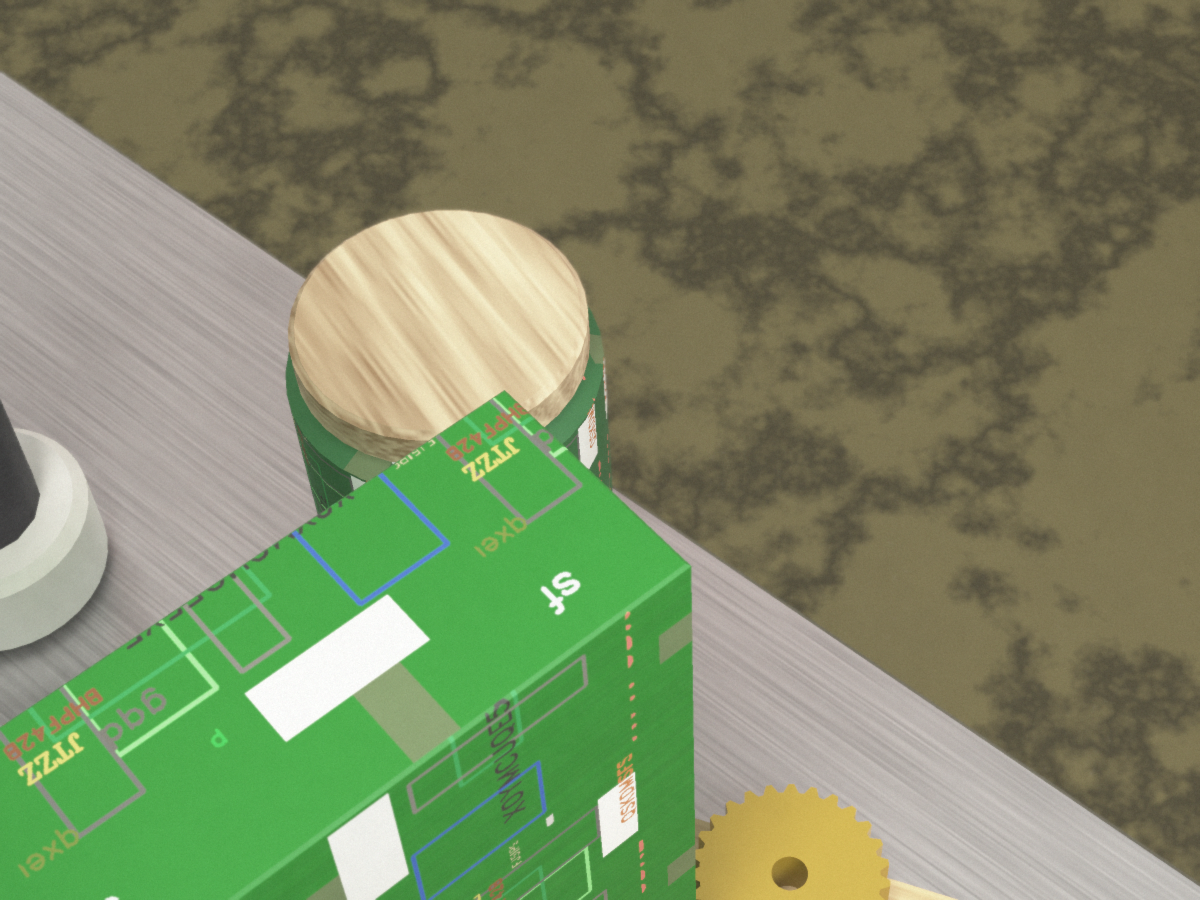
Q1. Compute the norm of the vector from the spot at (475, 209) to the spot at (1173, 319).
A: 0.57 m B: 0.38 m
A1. A: 0.57 m

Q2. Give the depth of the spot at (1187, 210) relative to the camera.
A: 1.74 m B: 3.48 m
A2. A: 1.74 m

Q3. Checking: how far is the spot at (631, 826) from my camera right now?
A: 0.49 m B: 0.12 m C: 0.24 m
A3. A: 0.49 m

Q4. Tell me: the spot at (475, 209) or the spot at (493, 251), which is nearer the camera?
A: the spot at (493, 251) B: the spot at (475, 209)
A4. A: the spot at (493, 251)

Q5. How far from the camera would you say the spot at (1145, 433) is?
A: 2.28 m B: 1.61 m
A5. B: 1.61 m

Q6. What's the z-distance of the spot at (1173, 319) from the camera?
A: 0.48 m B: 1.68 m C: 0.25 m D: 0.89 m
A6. B: 1.68 m

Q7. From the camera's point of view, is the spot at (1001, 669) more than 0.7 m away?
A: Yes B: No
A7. A: Yes

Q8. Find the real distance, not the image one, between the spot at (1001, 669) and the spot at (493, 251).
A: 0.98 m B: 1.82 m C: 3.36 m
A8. A: 0.98 m

